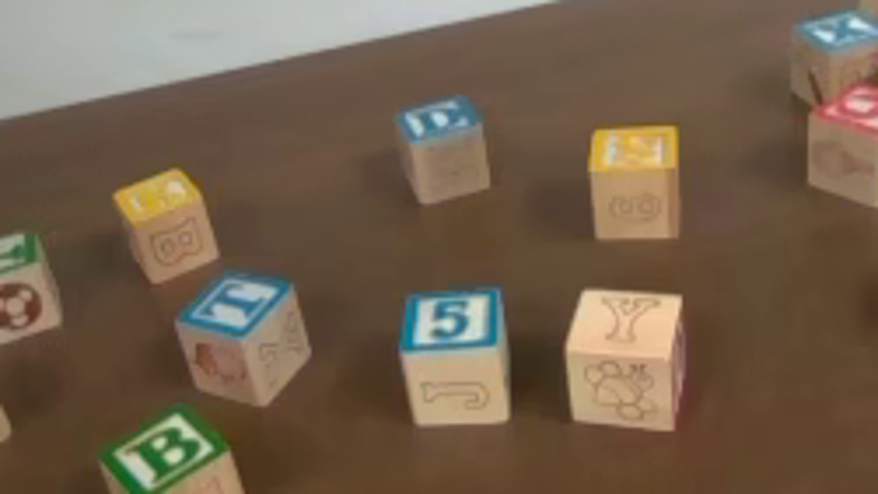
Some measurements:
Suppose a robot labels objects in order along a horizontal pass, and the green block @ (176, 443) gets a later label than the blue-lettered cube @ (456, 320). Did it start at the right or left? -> right
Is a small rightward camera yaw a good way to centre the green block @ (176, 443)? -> no
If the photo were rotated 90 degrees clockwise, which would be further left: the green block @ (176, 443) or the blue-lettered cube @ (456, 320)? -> the green block
